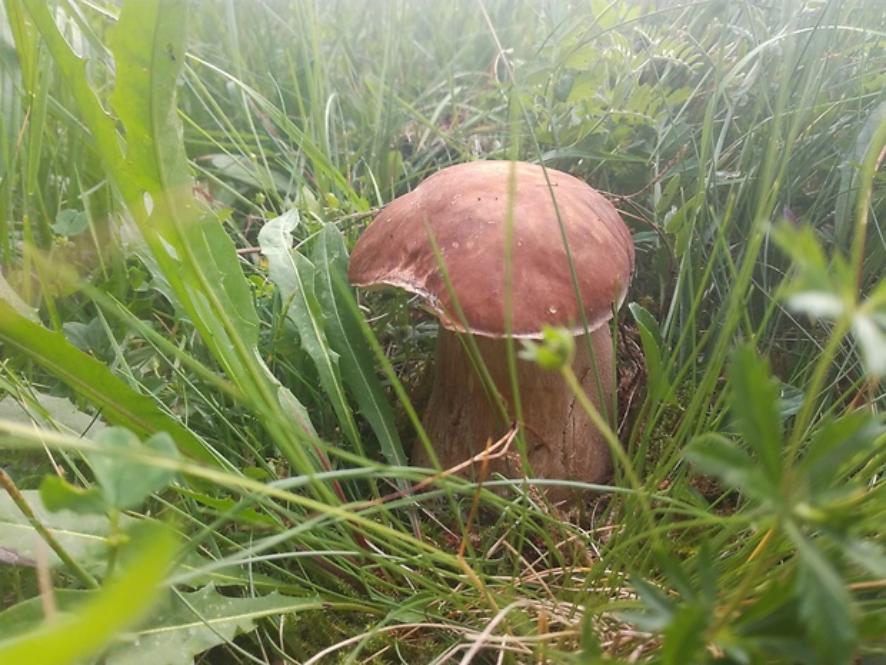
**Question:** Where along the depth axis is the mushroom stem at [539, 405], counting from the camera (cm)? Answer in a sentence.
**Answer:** Relative to the camera, the mushroom stem at [539, 405] sits at a depth of 28.7 cm.

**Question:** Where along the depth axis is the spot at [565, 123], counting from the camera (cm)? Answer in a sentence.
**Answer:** Relative to the camera, the spot at [565, 123] sits at a depth of 34.0 cm.

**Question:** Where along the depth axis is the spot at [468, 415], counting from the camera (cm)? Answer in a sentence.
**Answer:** Relative to the camera, the spot at [468, 415] sits at a depth of 28.7 cm.

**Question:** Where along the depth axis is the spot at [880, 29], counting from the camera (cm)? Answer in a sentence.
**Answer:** Relative to the camera, the spot at [880, 29] sits at a depth of 29.2 cm.

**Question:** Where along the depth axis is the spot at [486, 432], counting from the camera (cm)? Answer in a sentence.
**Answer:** Relative to the camera, the spot at [486, 432] sits at a depth of 28.9 cm.

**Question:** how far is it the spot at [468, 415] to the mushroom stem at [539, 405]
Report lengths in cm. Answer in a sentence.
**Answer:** Between the spot at [468, 415] and the mushroom stem at [539, 405], the distance is 2.7 cm.

